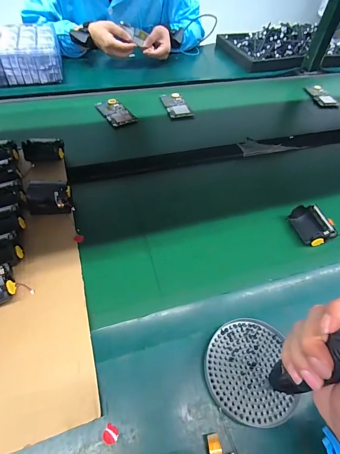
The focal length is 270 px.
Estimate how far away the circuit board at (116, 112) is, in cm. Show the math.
Edges: (95, 105), (137, 121)
Real size ≈ 11.6 cm
Size in the image = √((137 - 95)² + (121 - 105)²) = 45 px
Depth = focal length · real size / size in the image = 270 · 11.6 / 45 = 69.6 cm
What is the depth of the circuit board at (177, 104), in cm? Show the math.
Edges: (160, 96), (193, 117)
Real size ≈ 10.7 cm
Size in the image = √((193 - 160)² + (117 - 96)²) = 39 px
Depth = focal length · real size / size in the image = 270 · 10.7 / 39 = 74.1 cm
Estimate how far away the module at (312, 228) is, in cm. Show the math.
Edges: (298, 206), (324, 243)
Real size ≈ 8.0 cm
Size in the image = √((324 - 298)² + (243 - 206)²) = 45 px
Depth = focal length · real size / size in the image = 270 · 8.0 / 45 = 48.0 cm
